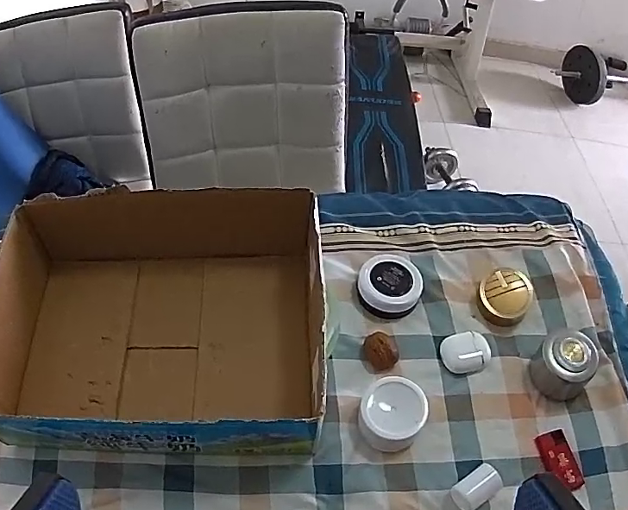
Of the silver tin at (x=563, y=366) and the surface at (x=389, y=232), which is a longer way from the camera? The surface at (x=389, y=232), by depth.
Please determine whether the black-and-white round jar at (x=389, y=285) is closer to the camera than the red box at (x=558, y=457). No
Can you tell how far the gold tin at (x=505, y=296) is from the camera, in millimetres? Estimated at 574 mm.
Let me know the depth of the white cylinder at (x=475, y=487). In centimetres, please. Maybe 44.3 cm.
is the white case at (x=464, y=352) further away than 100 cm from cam No
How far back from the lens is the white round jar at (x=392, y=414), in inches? It's about 19.0 in away.
